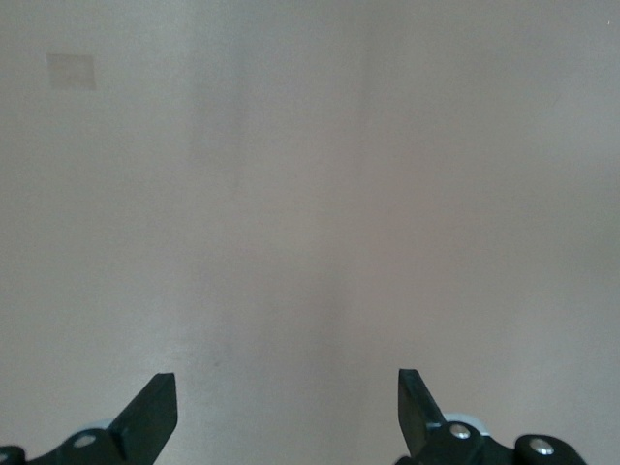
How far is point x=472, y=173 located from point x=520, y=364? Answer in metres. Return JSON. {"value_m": 0.214}
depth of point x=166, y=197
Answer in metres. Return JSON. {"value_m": 0.289}
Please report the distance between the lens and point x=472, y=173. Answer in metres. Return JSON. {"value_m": 0.346}
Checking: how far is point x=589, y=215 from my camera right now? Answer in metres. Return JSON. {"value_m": 0.385}
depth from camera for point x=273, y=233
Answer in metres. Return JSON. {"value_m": 0.313}
